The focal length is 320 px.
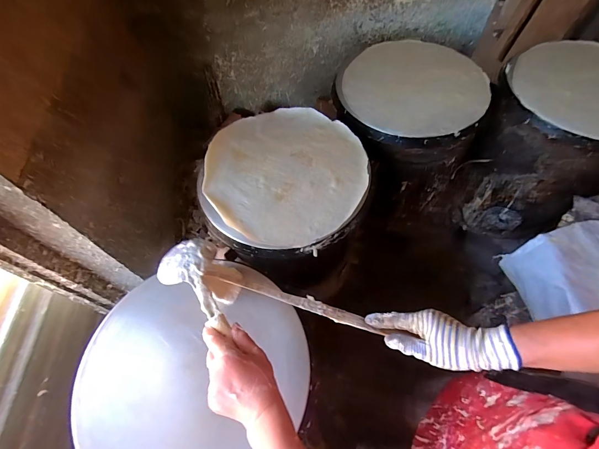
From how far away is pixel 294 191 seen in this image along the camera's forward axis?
26.08 inches

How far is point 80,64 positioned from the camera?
0.729 metres

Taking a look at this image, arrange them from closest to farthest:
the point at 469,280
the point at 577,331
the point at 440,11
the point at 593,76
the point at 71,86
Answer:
the point at 577,331
the point at 71,86
the point at 593,76
the point at 440,11
the point at 469,280

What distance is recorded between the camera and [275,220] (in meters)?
0.634

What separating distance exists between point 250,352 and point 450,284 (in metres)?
1.290

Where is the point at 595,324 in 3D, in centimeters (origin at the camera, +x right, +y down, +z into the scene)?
(32.7, 11.0, 35.3)

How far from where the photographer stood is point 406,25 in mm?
994

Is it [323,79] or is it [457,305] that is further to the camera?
[457,305]

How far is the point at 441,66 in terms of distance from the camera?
847mm

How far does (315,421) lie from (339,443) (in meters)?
0.102

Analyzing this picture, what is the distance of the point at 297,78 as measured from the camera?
115.4 centimetres

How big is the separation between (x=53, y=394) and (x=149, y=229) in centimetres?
56.4

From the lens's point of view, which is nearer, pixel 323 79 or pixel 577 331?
pixel 577 331

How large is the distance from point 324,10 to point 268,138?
1.644 ft

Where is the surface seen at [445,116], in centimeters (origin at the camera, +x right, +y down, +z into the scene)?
(34.6, -25.6, 75.7)

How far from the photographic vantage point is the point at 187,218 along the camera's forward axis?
1190 mm

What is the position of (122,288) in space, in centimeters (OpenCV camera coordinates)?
(-53.5, 19.4, 96.3)

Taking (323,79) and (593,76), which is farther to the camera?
(323,79)

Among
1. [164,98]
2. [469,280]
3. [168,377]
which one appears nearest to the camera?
[168,377]

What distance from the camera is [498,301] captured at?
3.360 ft

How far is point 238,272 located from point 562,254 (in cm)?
80.1

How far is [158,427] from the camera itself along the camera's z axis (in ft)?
1.607

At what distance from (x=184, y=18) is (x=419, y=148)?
797 millimetres
